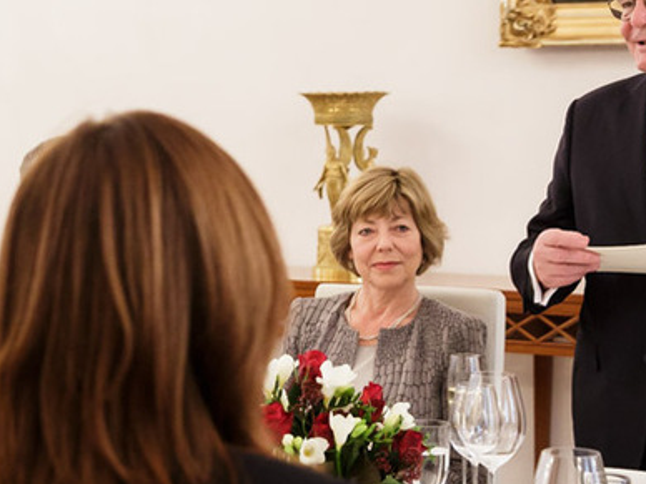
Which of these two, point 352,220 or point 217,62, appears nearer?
point 352,220

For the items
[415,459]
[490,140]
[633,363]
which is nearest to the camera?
[415,459]

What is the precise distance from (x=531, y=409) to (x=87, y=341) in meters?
3.64

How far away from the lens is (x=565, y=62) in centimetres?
492

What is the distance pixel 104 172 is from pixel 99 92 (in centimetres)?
432

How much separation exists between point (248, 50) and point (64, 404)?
4.12 metres

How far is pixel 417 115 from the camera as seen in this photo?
16.8ft

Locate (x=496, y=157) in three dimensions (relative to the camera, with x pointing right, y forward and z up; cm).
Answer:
(56, 502, 27)

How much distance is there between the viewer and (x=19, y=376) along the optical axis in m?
1.29

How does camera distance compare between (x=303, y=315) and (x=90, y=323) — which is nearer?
(x=90, y=323)

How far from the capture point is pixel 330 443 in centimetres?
209

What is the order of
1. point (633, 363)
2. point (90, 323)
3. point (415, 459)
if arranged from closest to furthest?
point (90, 323) → point (415, 459) → point (633, 363)

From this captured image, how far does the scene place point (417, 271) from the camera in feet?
11.8

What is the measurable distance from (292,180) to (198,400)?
3977 millimetres

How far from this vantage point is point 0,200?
572 centimetres

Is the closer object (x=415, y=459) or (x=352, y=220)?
(x=415, y=459)

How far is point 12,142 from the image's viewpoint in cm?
568

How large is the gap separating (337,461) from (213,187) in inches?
33.4

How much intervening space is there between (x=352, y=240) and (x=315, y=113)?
4.47 ft

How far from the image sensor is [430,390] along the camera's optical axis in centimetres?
340

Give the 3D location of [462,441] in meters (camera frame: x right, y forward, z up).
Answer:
(0.21, 2.38, -0.30)

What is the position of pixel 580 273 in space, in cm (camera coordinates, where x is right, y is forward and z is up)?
(50, 307, -6)

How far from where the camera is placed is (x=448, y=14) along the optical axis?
16.6 feet
